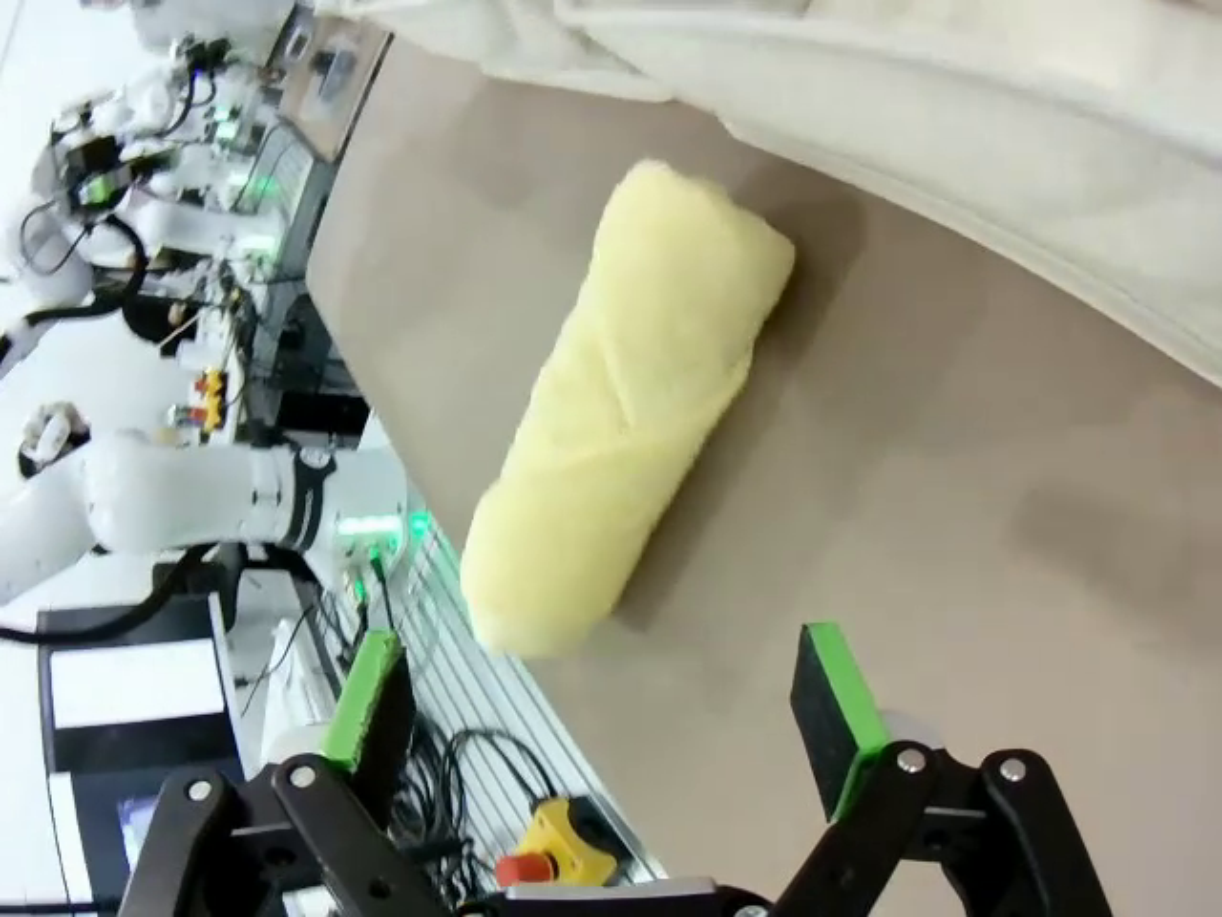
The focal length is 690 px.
Input: Planning a pinch grasp on the yellow towel near (646, 363): how wide is it? Tell me briefly.
Output: 75 mm
Input: Distance of the yellow towel near (646, 363) from the lens? Tell me briefly.
Output: Depth: 261 mm.
